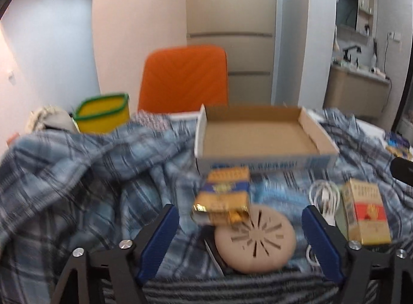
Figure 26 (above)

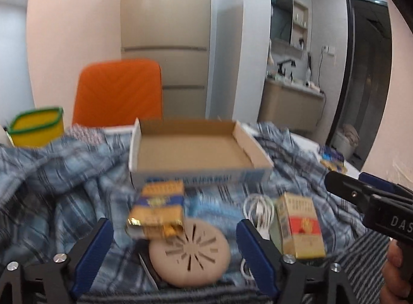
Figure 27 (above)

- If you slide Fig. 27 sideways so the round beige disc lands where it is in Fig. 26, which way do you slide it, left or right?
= right
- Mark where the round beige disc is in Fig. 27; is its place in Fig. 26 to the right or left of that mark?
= right
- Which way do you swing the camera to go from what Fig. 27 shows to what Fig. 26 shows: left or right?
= left
